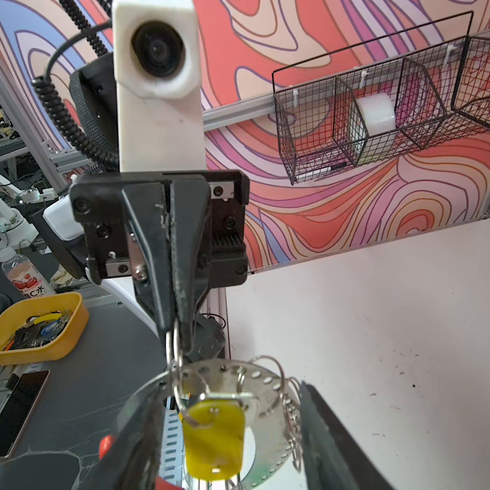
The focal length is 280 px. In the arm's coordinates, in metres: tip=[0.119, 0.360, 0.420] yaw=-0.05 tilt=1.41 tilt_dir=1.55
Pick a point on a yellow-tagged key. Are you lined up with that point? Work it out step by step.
Yellow-tagged key: pixel (214, 441)
Where the gripper would land if lowered straight down: (222, 401)
Offset right in the picture ≈ -0.006 m
Offset up in the picture ≈ -0.008 m
Picture right, in the arm's axes = (cos(yaw), sin(yaw)) = (cos(-0.05), sin(-0.05)) = (0.999, -0.050)
Picture up, in the arm's axes = (-sin(yaw), cos(yaw)) = (0.050, 0.999)
Move = offset right * picture right + offset up * picture up = -0.006 * (0.999, -0.050) + (-0.008) * (0.050, 0.999) = (-0.006, -0.008) m
Goal = tip + move = (0.119, 0.360) + (-0.006, -0.008) = (0.113, 0.352) m
Distance to move = sqrt((-0.006)^2 + (-0.008)^2) = 0.010 m
Lined up (within 0.02 m)? 0.010 < 0.02, so yes
